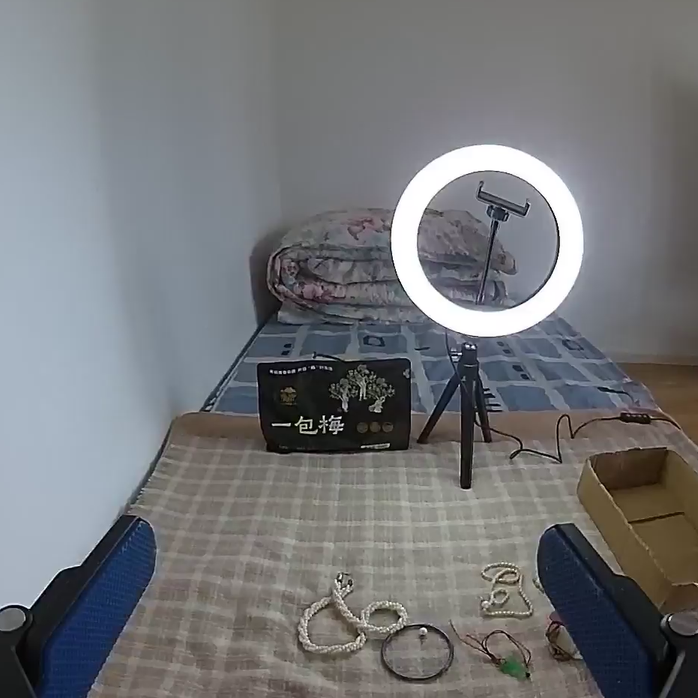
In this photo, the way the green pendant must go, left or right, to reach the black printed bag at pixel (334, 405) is left.
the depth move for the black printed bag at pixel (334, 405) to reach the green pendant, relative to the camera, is closer
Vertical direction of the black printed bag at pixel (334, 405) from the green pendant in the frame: up
